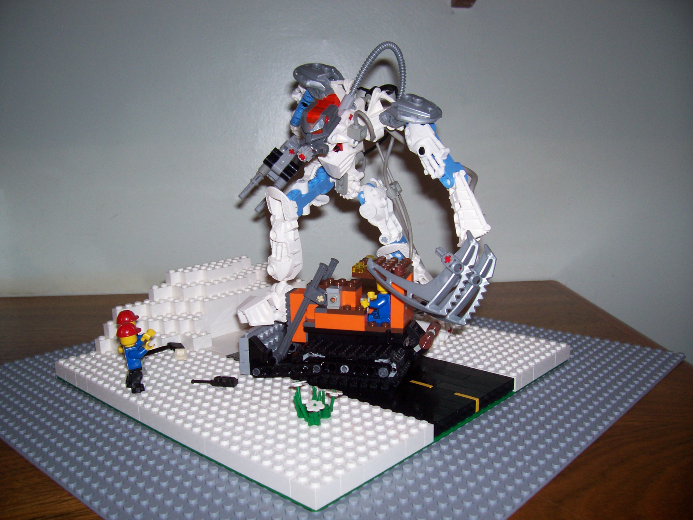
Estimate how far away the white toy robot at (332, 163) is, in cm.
47.2
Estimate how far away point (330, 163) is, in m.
0.41
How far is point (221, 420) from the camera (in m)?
0.41
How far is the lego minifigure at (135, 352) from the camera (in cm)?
41.8
